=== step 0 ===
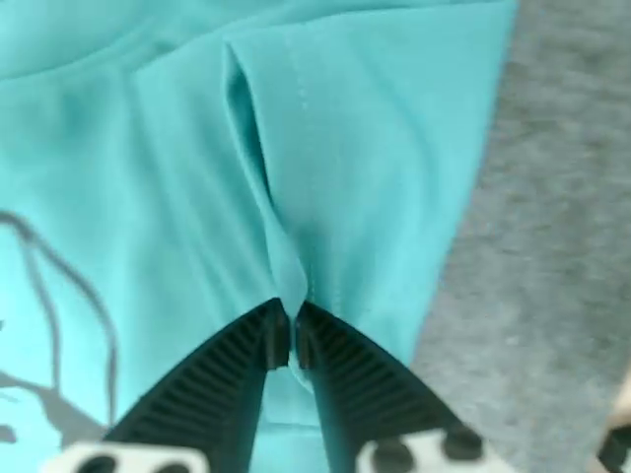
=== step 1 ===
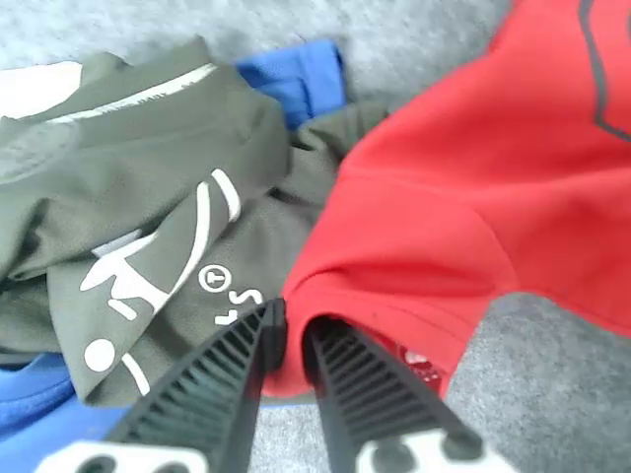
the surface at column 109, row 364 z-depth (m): 0.15
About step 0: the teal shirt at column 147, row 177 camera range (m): 0.13
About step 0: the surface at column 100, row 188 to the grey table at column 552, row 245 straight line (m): 0.14
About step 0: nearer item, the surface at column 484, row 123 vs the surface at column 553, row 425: surface at column 484, row 123
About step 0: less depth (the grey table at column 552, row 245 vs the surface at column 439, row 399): surface at column 439, row 399
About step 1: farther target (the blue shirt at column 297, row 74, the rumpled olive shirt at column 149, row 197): blue shirt
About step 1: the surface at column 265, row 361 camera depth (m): 0.12
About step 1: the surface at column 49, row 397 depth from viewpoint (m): 0.17
